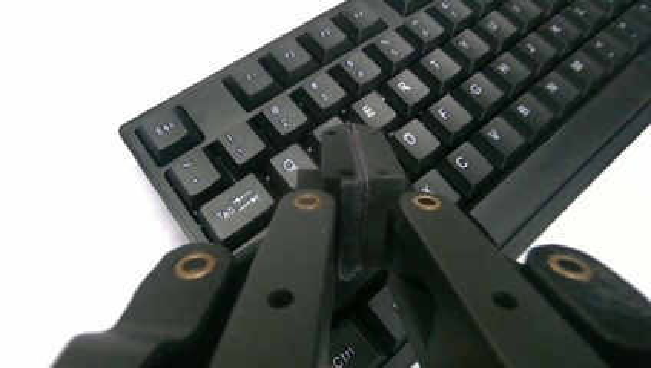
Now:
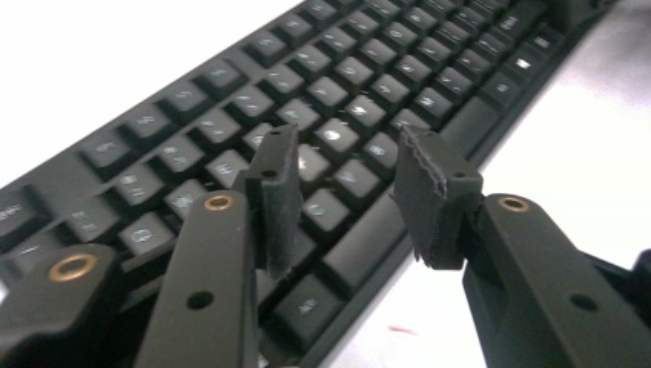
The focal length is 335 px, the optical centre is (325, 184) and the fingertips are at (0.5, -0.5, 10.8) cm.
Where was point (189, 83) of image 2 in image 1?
[330, 21]
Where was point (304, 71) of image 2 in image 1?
[445, 21]
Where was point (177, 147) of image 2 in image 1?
[320, 84]
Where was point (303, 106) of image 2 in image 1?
[445, 57]
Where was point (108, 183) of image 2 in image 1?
[253, 111]
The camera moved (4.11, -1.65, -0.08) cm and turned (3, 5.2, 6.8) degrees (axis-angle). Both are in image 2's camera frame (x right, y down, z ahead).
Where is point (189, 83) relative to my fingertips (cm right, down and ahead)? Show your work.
Match in image 1: (330, 21)
Lens distortion: small
Without the rotation = (330, 21) rotated by (-3, -5.2, -6.8) degrees = (282, 44)
Shift in x = 282 - 189 = 93 px
Pixels from centre = 282 - 325 = -43 px
Depth = (focal length * move right - pixels from centre * move ahead) / shift = (335 * 4.11 - (-43) * (-0.08)) / 93 = (1376.85 - 3.44) / 93 = 1373.41 / 93 = 14.8 cm
Right of the camera = (x - centre x) * depth / focal length = (189 - 325) * 14.8 / 335 = -6.0 cm
Down from the camera = (y - centre y) * depth / focal length = (83 - 184) * 14.8 / 335 = -4.5 cm
Offset = (right, down, depth) - fingertips = (-6.0, -4.5, 14.8) - (0.5, -0.5, 10.8) = (-6.5, -4.0, 4.0) cm
Between the fingers? no
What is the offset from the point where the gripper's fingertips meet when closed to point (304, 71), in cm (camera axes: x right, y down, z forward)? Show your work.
Match in image 1: (445, 21)
Lens distortion: small
Without the rotation = (445, 21) rotated by (-3, -5.2, -6.8) degrees = (391, 35)
Shift in x = 391 - 304 = 87 px
Pixels from centre = 391 - 325 = 66 px
Depth = (focal length * move right - pixels from centre * move ahead) / shift = (335 * 4.11 - 66 * (-0.08)) / 87 = (1376.85 - (-5.28)) / 87 = 1382.13 / 87 = 15.9 cm
Right of the camera = (x - centre x) * depth / focal length = (304 - 325) * 15.9 / 335 = -1.0 cm
Down from the camera = (y - centre y) * depth / focal length = (71 - 184) * 15.9 / 335 = -5.4 cm
Offset = (right, down, depth) - fingertips = (-1.0, -5.4, 15.9) - (0.5, -0.5, 10.8) = (-1.5, -4.9, 5.1) cm
Between the fingers? no
